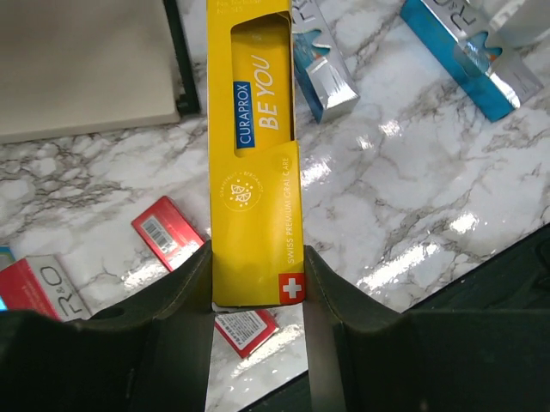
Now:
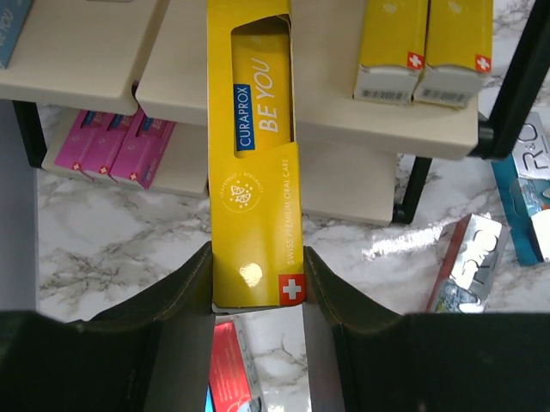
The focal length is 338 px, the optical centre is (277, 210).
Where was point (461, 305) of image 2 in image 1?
hidden
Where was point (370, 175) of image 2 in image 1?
[145, 72]
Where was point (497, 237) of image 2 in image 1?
hidden
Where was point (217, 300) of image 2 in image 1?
on the gripper
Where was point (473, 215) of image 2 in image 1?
hidden
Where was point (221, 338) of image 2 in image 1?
[15, 278]
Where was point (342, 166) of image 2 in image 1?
[114, 70]
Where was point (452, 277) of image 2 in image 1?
hidden
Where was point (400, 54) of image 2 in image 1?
out of view
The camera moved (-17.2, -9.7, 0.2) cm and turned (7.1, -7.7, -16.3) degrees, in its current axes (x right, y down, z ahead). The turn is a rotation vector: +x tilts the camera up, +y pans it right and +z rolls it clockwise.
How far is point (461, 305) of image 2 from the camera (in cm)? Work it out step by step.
Same point in image 1: hidden, so can't triangulate
Depth ≈ 36.4 cm
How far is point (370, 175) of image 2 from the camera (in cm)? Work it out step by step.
Same point in image 1: (145, 72)
Lens distortion: small
Corrected for the turn = (145, 72) rotated by (-7.1, 7.7, 16.3) degrees = (233, 100)
Shift in x = 233 − 370 = -137 px
Pixels from centre = 233 − 277 = -44 px
Depth = (focal length × move right − pixels from centre × move ahead) / shift = (338 × (-17.2) − (-44) × 0.2) / (-137) = (-5813.6 − (-8.8)) / (-137) = -5804.8 / (-137) = 42.4 cm
